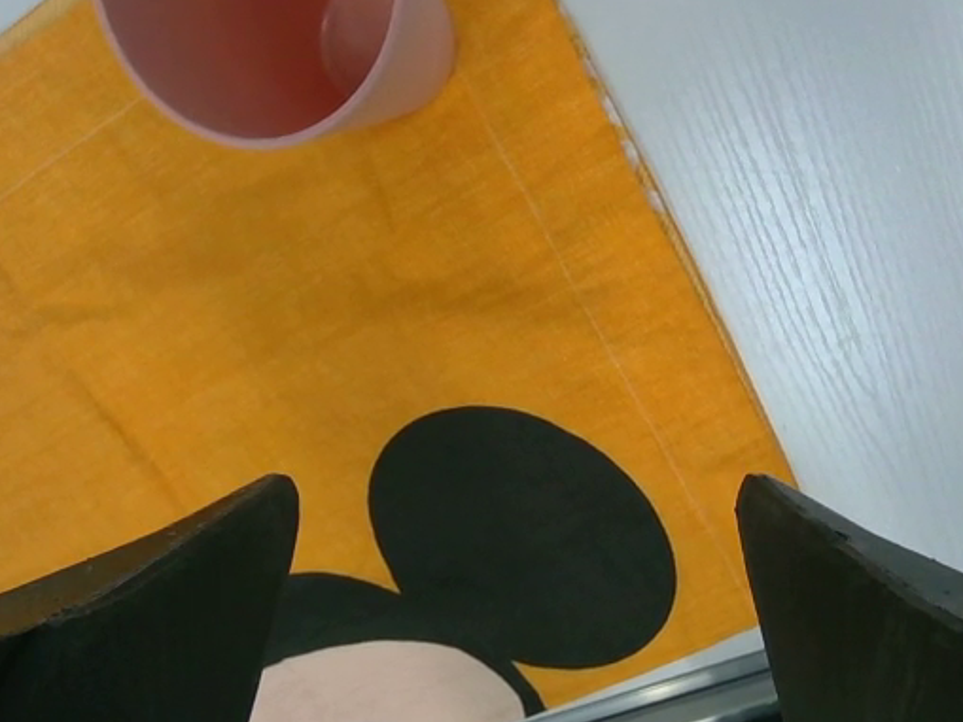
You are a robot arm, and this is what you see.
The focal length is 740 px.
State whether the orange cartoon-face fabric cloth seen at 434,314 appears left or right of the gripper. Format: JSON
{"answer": "left"}
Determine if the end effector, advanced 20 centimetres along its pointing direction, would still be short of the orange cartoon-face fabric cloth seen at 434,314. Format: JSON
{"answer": false}
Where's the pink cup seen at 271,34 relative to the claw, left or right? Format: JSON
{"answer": "left"}
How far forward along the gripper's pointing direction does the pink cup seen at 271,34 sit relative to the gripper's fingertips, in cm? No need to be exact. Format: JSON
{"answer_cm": 19}
